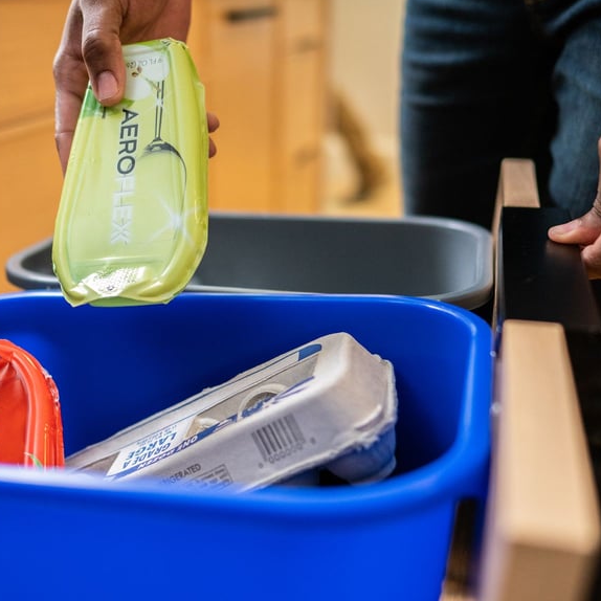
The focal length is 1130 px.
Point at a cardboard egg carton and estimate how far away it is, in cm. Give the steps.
Pixel: (267, 424)
Edge pixels: (69, 465), (396, 399)
Size in the image = √((396 − 69)² + (465 − 399)²) = 334 px
Actual size ≈ 19.8 cm
Distance = focal length × actual size ÷ size in the image = 1130 × 19.8 ÷ 334 = 67.0 cm
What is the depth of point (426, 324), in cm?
74.8
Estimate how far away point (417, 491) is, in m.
0.561
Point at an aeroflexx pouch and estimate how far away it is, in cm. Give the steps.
Pixel: (136, 185)
Edge pixels: (111, 305), (170, 39)
Size in the image = √((170 − 111)² + (305 − 39)²) = 272 px
Actual size ≈ 18.9 cm
Distance = focal length × actual size ÷ size in the image = 1130 × 18.9 ÷ 272 = 78.5 cm
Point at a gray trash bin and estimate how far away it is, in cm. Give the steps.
Pixel: (325, 259)
Edge pixels: (6, 263), (488, 259)
Size in the image = √((488 − 6)² + (263 − 259)²) = 482 px
Actual size ≈ 42.9 cm
Distance = focal length × actual size ÷ size in the image = 1130 × 42.9 ÷ 482 = 100.6 cm
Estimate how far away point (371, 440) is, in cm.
64.3
